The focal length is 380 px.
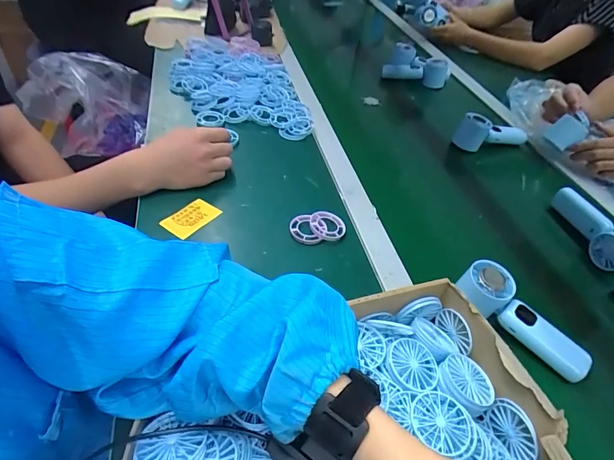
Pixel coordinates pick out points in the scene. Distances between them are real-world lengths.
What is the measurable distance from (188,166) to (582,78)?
1.246 meters

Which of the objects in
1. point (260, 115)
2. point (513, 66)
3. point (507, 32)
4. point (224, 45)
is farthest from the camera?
point (507, 32)

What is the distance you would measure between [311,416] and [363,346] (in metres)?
0.130

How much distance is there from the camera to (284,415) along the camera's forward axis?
0.250m

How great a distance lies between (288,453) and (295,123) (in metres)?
0.566

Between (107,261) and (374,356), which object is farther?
(374,356)

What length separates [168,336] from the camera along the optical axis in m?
0.267

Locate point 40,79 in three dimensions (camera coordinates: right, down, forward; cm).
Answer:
(-60.5, -34.1, 87.6)

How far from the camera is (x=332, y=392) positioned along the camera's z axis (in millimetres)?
248

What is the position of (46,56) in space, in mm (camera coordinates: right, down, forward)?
(-585, -389, 867)

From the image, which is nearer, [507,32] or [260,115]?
[260,115]

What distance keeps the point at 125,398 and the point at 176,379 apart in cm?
5.4

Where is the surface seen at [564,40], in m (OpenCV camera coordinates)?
(0.716, -0.525, 1.062)

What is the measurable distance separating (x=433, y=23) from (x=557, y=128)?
60.6 centimetres

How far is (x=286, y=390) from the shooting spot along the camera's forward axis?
0.245 m

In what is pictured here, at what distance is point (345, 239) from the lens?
52.3cm

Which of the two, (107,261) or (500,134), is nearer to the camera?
(107,261)

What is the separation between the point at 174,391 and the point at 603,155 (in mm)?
779

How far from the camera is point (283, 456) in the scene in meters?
0.268

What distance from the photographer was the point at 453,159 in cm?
80.3

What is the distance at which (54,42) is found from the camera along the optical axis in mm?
1051

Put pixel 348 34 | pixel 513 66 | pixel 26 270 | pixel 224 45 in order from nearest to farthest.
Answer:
1. pixel 26 270
2. pixel 224 45
3. pixel 513 66
4. pixel 348 34

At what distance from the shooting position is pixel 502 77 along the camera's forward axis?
112.5 centimetres
